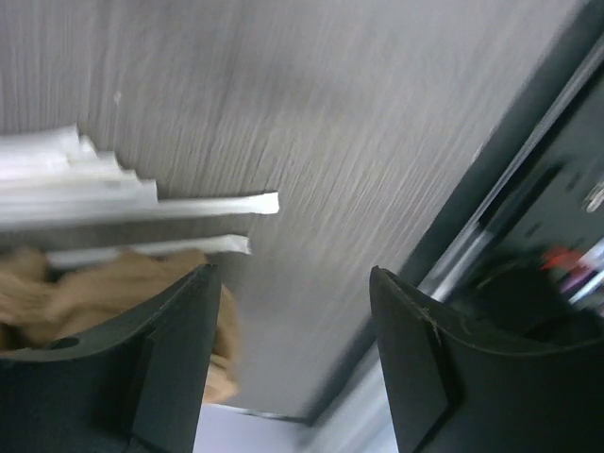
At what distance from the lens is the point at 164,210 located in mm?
248

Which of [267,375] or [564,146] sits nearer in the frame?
[564,146]

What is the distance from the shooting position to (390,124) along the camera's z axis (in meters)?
0.22

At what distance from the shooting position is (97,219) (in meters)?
0.25

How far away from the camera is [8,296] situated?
0.22 meters

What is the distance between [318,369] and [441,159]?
8.66 inches

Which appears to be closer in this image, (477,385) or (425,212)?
(477,385)

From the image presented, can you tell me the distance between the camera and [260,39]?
0.20 metres

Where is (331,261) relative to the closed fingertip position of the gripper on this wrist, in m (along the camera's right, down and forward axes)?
(0.025, 0.007, 0.129)

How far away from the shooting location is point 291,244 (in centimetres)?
26.8

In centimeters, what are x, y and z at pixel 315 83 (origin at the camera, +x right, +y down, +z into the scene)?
(0.7, -8.2, 20.9)

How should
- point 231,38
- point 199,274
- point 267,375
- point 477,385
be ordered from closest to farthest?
point 477,385
point 199,274
point 231,38
point 267,375

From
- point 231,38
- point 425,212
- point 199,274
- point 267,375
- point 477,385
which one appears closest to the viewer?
point 477,385

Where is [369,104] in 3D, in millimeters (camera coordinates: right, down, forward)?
(39, -73, 217)

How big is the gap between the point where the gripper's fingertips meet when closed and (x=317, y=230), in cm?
11.6

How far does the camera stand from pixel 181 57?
0.654ft

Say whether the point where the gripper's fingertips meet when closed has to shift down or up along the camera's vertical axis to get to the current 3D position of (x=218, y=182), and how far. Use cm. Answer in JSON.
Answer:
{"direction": "up", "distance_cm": 4.8}

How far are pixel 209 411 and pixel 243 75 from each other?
38.4 cm

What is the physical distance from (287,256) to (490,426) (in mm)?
216

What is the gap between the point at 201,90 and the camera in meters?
0.21

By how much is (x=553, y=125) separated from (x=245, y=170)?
196 millimetres

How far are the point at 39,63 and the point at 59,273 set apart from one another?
0.476ft

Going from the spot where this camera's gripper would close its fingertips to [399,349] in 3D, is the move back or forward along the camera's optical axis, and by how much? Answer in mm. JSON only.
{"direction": "back", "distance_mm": 40}

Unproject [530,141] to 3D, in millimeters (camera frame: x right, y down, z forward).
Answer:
(148, -57, 238)

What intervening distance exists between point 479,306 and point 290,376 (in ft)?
0.59

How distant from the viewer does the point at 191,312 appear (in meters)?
0.11

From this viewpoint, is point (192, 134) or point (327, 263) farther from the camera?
point (327, 263)
